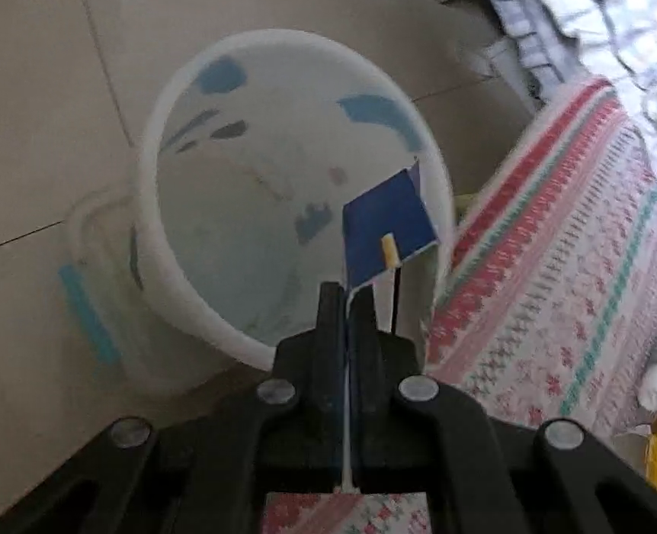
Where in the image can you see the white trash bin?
(181, 127)

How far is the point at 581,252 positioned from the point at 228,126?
11.49 inches

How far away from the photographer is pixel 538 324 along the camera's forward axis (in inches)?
11.47

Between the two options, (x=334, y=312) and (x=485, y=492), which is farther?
(x=334, y=312)

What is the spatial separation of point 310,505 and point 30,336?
1.129 ft

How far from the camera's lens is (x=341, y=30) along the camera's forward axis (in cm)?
68.0

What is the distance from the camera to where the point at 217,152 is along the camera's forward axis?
1.179ft

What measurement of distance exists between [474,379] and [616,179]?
0.294 metres

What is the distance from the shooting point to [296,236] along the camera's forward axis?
403 mm

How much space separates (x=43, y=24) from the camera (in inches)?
17.32

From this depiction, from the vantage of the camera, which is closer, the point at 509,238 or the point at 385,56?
the point at 509,238

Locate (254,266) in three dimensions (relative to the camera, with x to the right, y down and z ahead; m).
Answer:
(-0.062, 0.000, 0.392)

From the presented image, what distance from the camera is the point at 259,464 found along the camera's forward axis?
0.234 ft

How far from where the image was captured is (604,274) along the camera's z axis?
351mm

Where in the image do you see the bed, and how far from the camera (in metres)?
(578, 249), 0.335 metres

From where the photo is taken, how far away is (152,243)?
0.187m

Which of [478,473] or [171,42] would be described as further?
[171,42]

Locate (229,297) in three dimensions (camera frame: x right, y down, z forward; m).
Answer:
(-0.081, 0.026, 0.380)

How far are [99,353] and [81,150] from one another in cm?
24.6
